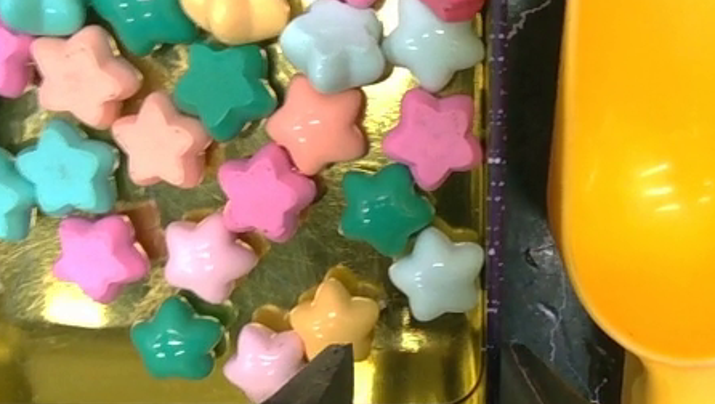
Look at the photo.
depth to pixel (x=622, y=262)	15.1 centimeters
pixel (x=472, y=295) depth from viewpoint	17.4 centimeters
camera-to-pixel (x=103, y=238) distance	18.1 centimeters
pixel (x=90, y=383) / pixel (x=622, y=262) distance	15.1 centimeters
